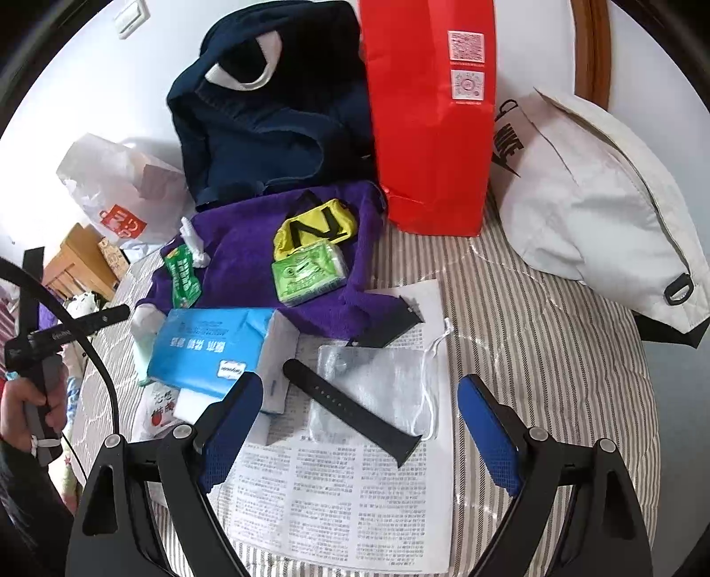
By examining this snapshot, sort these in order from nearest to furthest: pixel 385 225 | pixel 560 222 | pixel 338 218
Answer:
pixel 560 222 → pixel 338 218 → pixel 385 225

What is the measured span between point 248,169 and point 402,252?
30.9 cm

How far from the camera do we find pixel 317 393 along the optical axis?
22.7cm

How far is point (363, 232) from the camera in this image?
29.3 centimetres

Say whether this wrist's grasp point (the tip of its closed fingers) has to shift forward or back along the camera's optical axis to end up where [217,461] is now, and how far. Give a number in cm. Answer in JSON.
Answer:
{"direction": "back", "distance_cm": 6.3}

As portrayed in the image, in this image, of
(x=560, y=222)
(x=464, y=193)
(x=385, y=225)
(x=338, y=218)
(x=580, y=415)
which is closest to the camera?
(x=580, y=415)

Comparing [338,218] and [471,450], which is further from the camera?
[338,218]

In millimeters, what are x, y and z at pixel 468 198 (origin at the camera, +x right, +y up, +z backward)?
(114, 109, -257)

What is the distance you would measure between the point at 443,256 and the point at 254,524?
0.338 meters

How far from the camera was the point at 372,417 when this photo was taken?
0.699ft

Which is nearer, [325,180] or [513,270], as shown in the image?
[513,270]

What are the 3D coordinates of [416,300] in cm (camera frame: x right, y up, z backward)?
(5.5, 0.2, -26.5)

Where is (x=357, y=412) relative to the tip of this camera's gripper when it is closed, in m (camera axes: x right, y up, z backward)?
(-0.003, -0.057, -0.088)

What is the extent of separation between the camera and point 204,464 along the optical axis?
0.195 feet

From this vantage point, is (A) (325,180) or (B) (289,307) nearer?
(B) (289,307)

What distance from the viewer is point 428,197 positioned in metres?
0.266

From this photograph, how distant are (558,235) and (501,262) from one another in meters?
0.081

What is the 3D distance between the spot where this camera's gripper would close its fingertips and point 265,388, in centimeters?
11.6

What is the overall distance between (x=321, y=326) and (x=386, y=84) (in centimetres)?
22.9

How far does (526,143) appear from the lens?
0.752 feet

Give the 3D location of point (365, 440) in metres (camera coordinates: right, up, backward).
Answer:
(0.004, -0.114, -0.204)

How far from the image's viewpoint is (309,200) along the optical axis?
338 millimetres

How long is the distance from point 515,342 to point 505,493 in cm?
13.7

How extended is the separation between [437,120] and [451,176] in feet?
0.203

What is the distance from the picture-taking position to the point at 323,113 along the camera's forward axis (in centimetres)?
32.2

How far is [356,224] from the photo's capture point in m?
0.328

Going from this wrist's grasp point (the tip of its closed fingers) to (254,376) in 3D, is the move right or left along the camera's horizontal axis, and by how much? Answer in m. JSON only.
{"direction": "left", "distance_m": 0.045}
